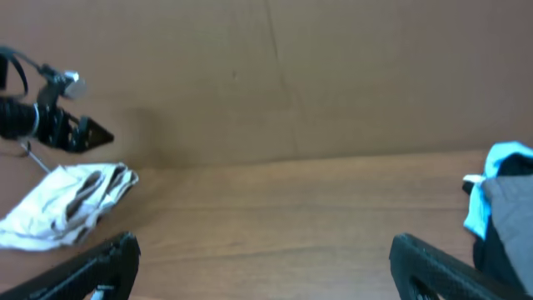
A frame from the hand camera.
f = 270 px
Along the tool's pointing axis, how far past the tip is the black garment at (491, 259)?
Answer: The black garment at (491, 259) is 209 millimetres ahead.
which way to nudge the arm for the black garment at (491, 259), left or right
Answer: Right for the black garment at (491, 259).
